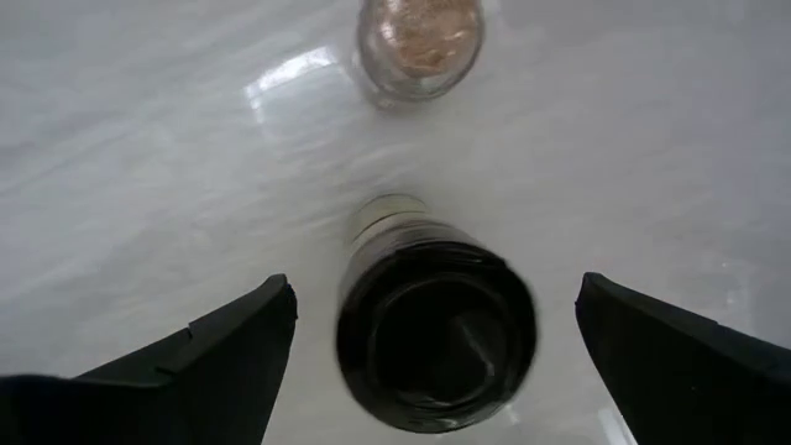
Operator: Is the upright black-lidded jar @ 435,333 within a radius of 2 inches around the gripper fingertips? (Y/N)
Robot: Y
